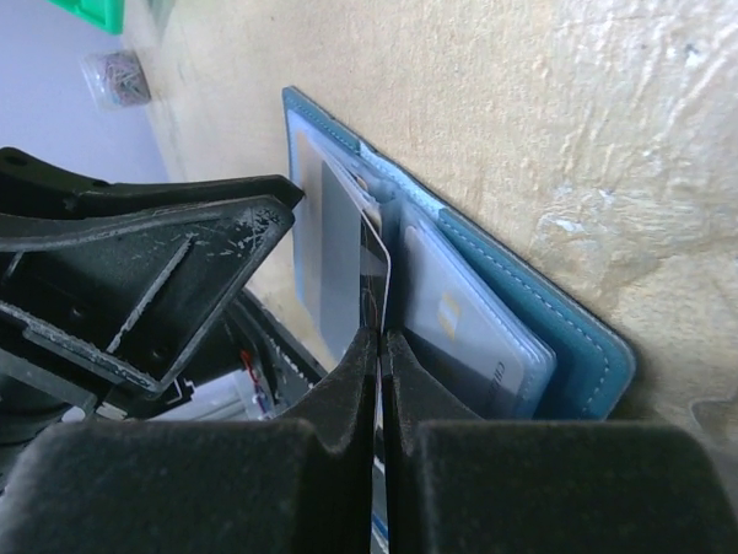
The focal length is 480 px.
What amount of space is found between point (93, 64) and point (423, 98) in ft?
1.74

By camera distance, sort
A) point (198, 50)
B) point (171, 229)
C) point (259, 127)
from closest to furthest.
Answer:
point (171, 229) → point (259, 127) → point (198, 50)

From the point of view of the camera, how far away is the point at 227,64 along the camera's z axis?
247 millimetres

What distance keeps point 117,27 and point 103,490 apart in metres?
0.41

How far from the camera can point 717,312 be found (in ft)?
0.23

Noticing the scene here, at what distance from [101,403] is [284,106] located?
12.9cm

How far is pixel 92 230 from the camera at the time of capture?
0.518ft

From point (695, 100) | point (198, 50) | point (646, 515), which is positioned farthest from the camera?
point (198, 50)

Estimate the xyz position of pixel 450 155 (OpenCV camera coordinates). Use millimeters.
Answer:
(19, -29, 115)

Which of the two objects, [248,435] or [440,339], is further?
[440,339]

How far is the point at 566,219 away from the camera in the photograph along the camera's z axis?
0.09 meters

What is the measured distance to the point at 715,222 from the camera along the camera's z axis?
0.219 ft

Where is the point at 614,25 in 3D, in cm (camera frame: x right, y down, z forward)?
(3.6, -3.7, 7.0)

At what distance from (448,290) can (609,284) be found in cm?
3.9

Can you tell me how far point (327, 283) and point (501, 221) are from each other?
0.319 feet

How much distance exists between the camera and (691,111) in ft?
0.21

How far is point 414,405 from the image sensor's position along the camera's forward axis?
0.08 metres

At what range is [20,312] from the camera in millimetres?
158

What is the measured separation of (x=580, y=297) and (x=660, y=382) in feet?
0.07

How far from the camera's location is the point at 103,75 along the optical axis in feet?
1.69

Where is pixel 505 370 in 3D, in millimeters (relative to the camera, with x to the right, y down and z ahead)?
(30, 20, 104)

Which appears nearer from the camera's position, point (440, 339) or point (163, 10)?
point (440, 339)

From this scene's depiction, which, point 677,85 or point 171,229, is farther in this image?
point 171,229
